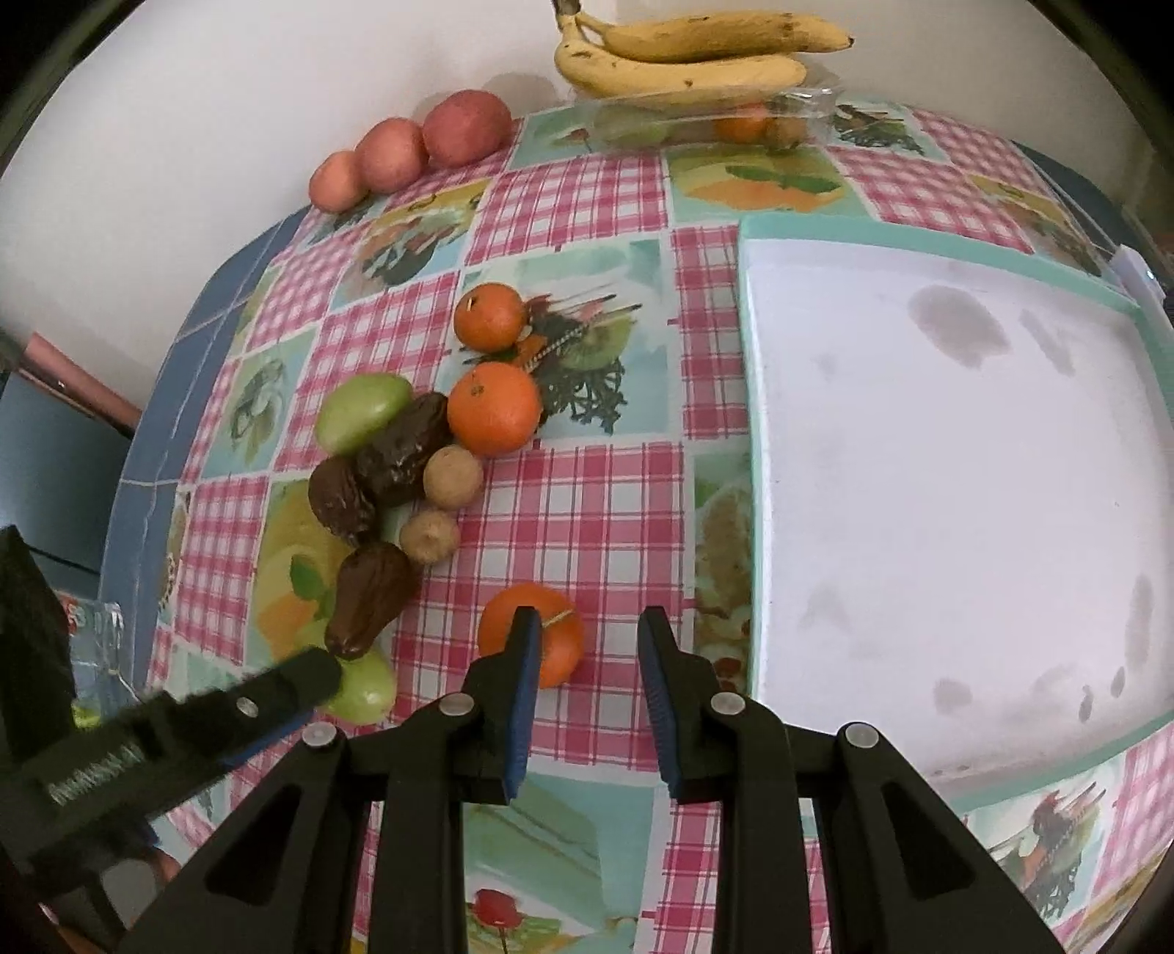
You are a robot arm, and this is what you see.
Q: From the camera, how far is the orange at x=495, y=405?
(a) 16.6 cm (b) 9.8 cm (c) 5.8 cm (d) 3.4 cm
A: a
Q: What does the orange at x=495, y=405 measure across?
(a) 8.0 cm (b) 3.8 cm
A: b
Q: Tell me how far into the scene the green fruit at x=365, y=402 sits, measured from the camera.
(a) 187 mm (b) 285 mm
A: a
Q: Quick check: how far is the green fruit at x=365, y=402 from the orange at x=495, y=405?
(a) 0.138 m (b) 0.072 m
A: b
